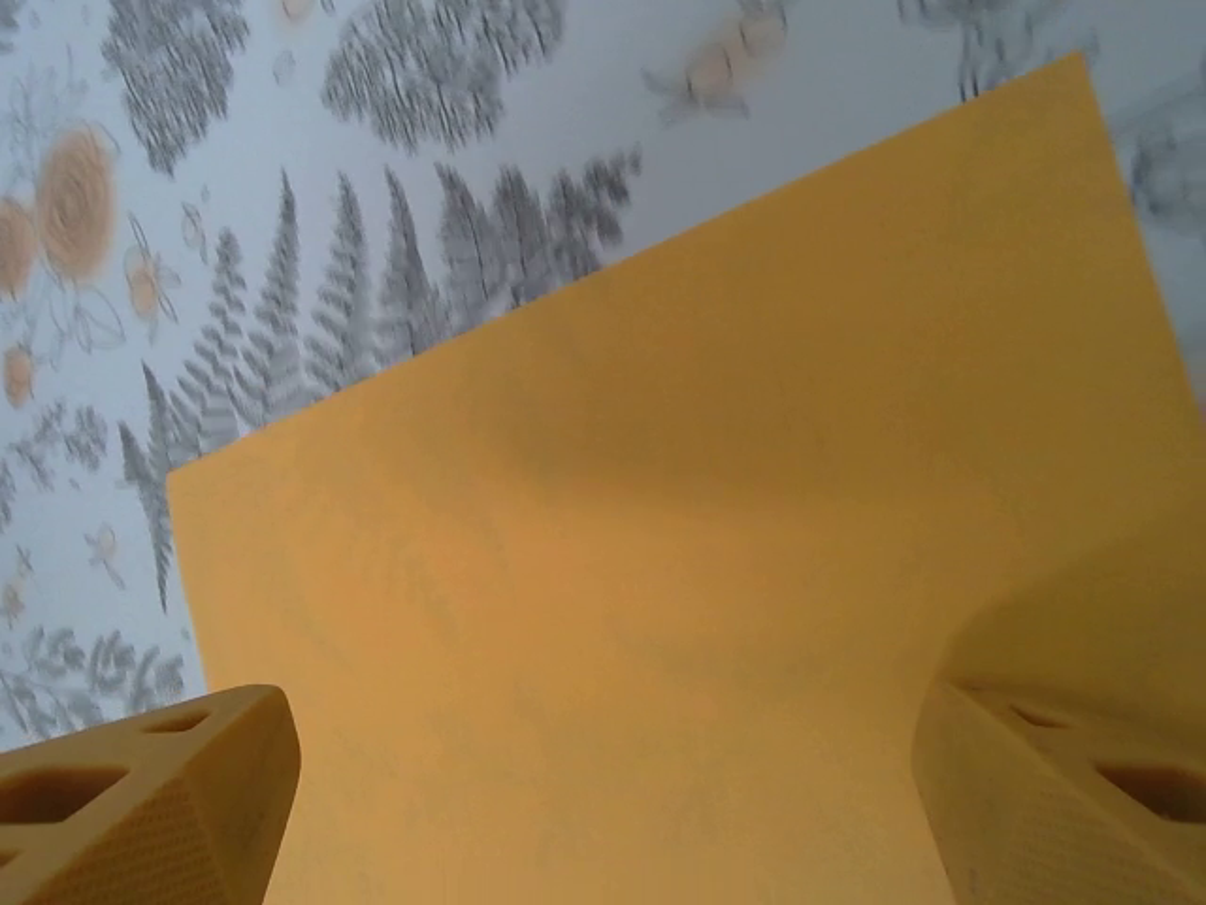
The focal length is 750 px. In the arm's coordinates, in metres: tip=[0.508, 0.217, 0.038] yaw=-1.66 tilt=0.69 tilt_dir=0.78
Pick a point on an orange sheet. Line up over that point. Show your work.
Orange sheet: at (600, 589)
Spot straight below the gripper: (683, 674)
Gap right in the picture ≈ -0.014 m
Gap up in the picture ≈ 0.012 m
Picture right, in the arm's axes = (cos(yaw), sin(yaw)) = (cos(-1.66), sin(-1.66)) = (-0.089, -0.996)
Picture up, in the arm's axes = (-sin(yaw), cos(yaw)) = (0.996, -0.089)
Move = gap right · picture right + gap up · picture up = -0.014 · (-0.089, -0.996) + 0.012 · (0.996, -0.089) = (0.013, 0.013) m
Goal = tip + move = (0.508, 0.217) + (0.013, 0.013) = (0.521, 0.230) m
Length of the move = √(0.013² + 0.013²) = 0.018 m
Lined up before the move (within 0.02 m)? 0.018 < 0.02, so yes
